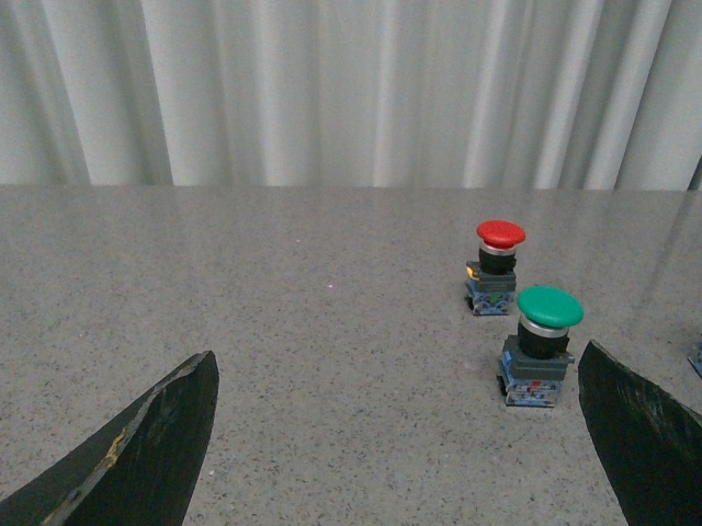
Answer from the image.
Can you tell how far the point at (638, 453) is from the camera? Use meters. Around 0.080 meters.
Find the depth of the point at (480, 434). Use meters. The point at (480, 434) sits about 0.266 meters away.
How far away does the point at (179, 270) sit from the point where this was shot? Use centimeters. The camera is 44.2 centimeters from the point at (179, 270).
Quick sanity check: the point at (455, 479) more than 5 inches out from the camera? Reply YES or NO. YES.
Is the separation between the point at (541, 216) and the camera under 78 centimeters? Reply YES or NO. YES.
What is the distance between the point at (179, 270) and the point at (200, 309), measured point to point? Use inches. Estimated: 3.2 inches.
